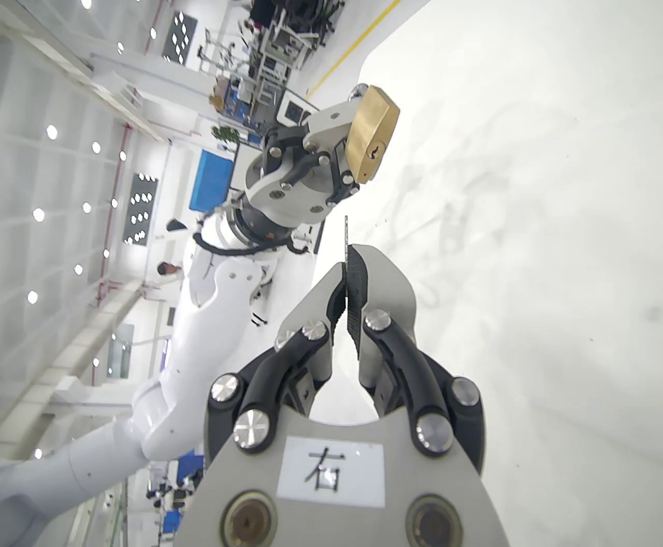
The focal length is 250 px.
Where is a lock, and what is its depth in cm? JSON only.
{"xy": [371, 134], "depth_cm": 16.0}
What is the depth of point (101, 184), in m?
4.909
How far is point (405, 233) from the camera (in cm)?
35.0
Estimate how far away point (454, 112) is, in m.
0.296
